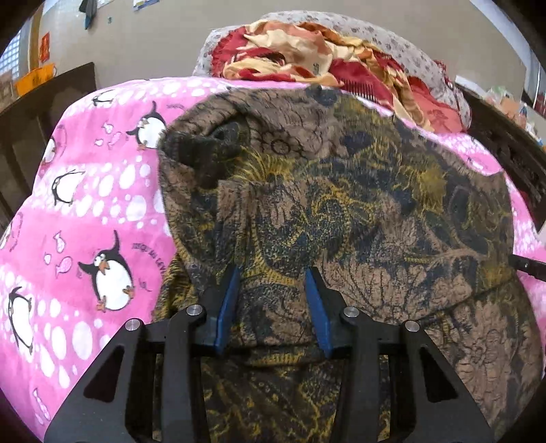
Q: Which has the lower depth value, the surface at 431,304 or the pink penguin-print blanket seen at 102,211? Tell me briefly.
A: The surface at 431,304, it seems.
Q: Which has the lower depth value, the surface at 412,245 or the surface at 274,343? Tell me briefly.
A: The surface at 274,343, it seems.
Q: Which has the lower depth value, the brown garment seen at 358,204 or the surface at 263,380? Tell me briefly.
A: The surface at 263,380, it seems.
Q: Depth of the surface at 357,235 from the viewer in cm? Tell me briefly.
A: About 13.0 centimeters.
Q: What depth does the camera see the surface at 245,185 at in cm? Tell me briefly.
A: Estimated at 14.1 centimeters.
